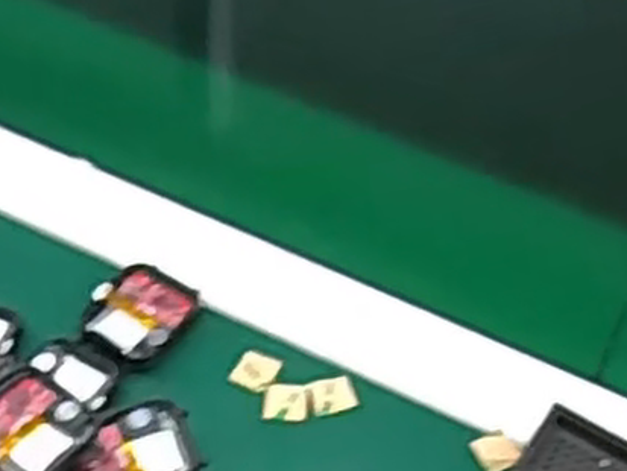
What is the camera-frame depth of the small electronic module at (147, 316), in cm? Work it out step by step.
Edges: (167, 275), (112, 358)
Real size across the view ≈ 4.1 cm
Size in the image = sqrt((167 - 112)^2 + (358 - 275)^2) = 100 px
Focal length ≈ 1160 px
Distance = focal length * real size / size in the image = 1160 * 4.1 / 100 = 47.6 cm
